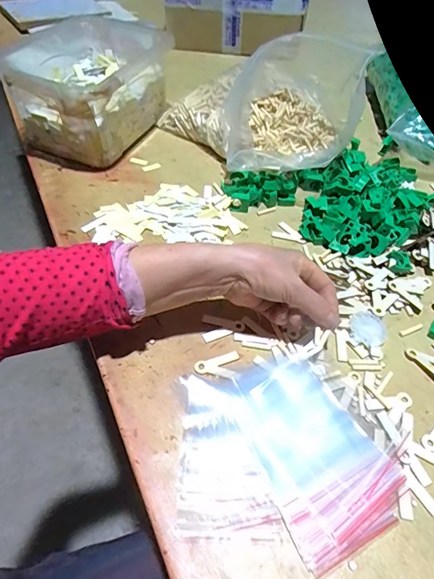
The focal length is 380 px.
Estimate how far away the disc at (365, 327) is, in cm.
40.8
